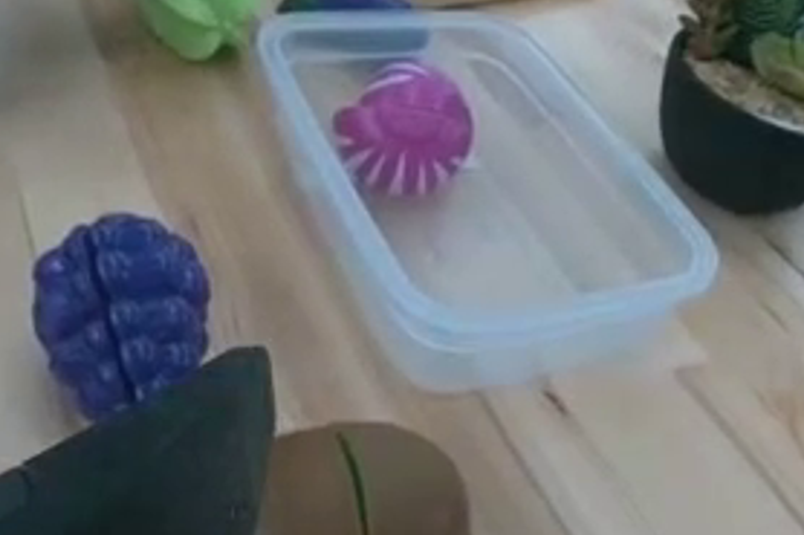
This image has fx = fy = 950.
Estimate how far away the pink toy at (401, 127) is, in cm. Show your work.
Physical size ≈ 4.6 cm
Edge pixels: (366, 93), (450, 176)
Apparent size = √((450 − 366)² + (176 − 93)²) = 118 px
Distance = focal length × physical size / apparent size = 950 × 4.6 / 118 = 37.0 cm
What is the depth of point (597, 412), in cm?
32.5
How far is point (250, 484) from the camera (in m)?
0.097
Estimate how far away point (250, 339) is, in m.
0.310
